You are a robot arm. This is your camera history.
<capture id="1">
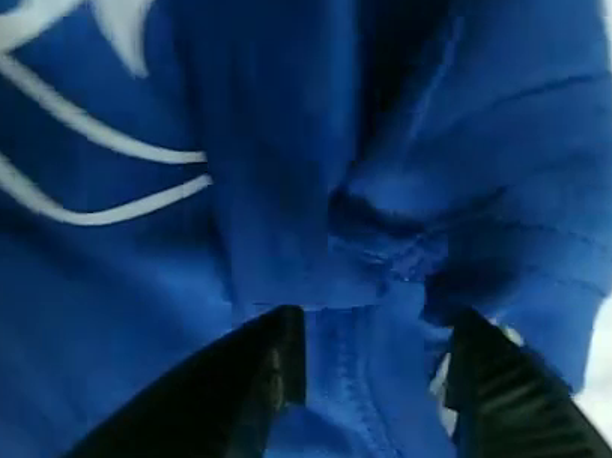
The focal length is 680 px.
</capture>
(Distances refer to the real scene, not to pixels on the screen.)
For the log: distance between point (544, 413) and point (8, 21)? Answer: 0.125 meters.
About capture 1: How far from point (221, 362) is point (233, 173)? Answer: 0.053 meters.
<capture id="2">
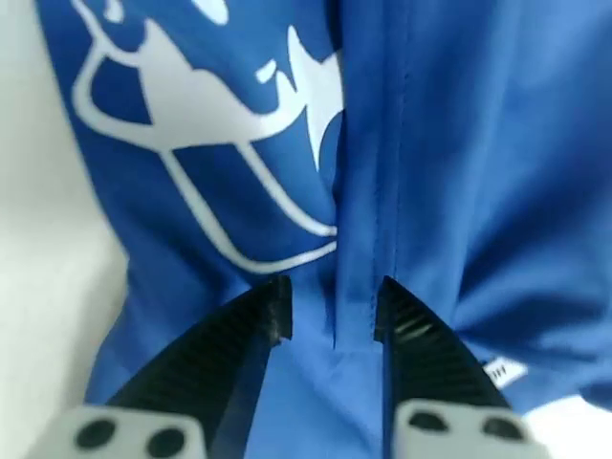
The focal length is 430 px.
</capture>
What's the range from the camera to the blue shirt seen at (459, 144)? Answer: 0.131 meters.
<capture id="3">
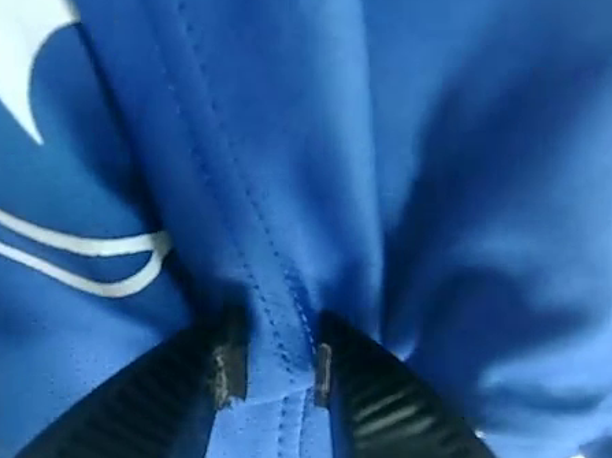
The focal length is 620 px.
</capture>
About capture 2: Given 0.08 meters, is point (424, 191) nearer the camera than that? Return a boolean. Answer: False
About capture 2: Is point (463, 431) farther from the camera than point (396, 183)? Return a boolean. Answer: False
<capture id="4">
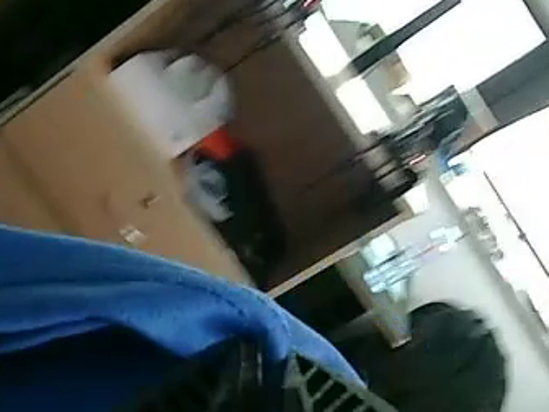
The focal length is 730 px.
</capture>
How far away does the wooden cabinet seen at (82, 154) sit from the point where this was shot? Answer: 1.750 meters.
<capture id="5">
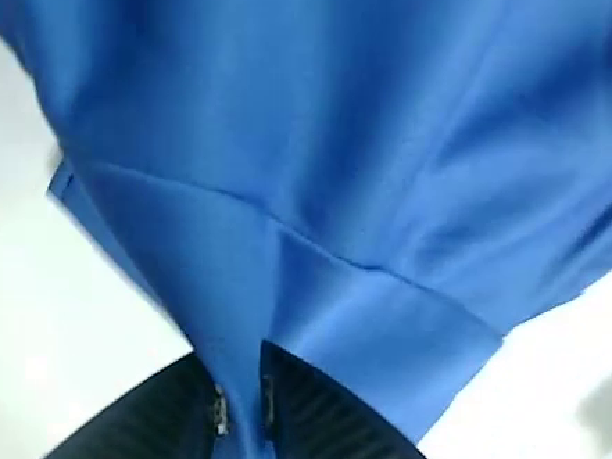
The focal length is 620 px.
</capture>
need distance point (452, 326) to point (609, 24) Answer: 0.082 meters.
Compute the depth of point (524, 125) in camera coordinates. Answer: 0.155 meters.
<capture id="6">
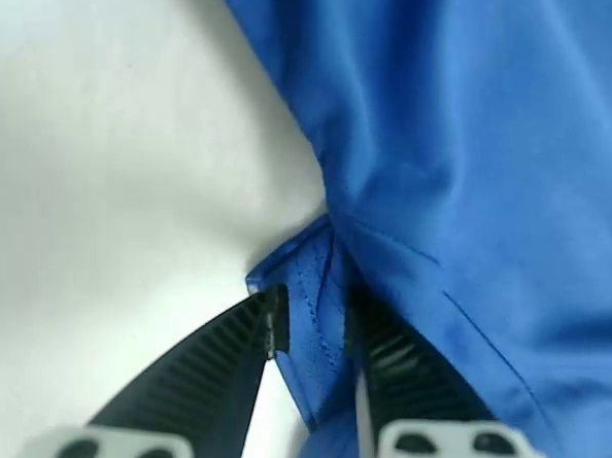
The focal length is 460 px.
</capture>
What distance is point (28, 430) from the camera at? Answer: 0.142 meters.
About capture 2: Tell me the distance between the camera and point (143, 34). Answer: 0.110 meters.
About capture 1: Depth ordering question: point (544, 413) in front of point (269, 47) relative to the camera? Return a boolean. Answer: True
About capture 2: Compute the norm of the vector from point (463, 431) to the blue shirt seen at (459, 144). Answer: 0.085 meters.
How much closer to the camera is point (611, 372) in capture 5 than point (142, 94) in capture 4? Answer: 1.573 meters.
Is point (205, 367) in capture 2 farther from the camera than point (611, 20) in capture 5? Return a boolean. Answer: False
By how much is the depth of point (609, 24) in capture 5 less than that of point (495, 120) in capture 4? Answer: 2.680 meters.
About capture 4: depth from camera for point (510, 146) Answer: 2.868 meters.
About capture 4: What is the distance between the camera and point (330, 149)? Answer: 1.820 meters.
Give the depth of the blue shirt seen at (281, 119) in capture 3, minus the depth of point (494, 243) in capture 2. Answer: -0.046 meters.
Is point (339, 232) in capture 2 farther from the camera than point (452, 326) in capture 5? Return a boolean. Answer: False
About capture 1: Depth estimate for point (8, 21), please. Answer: 0.141 meters.
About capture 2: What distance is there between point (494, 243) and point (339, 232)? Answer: 0.057 meters.
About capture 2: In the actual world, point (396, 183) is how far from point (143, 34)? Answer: 0.082 meters.
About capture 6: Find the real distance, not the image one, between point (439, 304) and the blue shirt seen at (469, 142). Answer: 0.047 meters.
